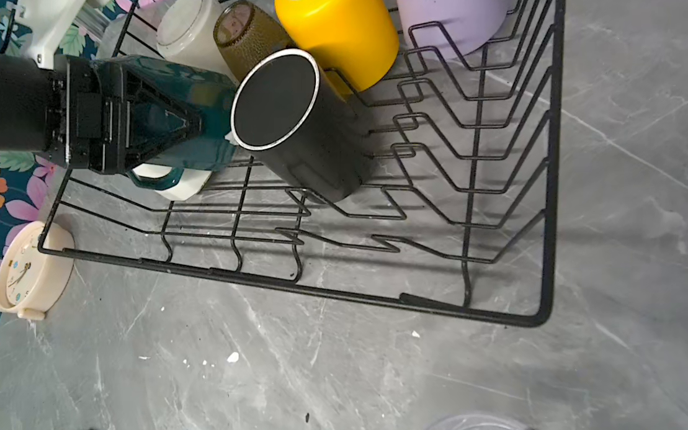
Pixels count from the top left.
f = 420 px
Point 515,25 lies at roughly 37 centimeters from the camera.
Going straight from point 598,208 to point 38,259 covers 65 centimeters.
Measured from the camera, the closer of point 335,194 and point 598,208 is point 598,208.
From the viewpoint of this photo, point 38,259 is 55 centimeters away.
The distance separating point 339,69 and point 263,386 is roughly 27 centimeters.
Straight-line distance, point 335,194 to point 33,303: 46 centimeters.
Relative to the camera, point 339,69 sits at a depth of 36 centimeters.
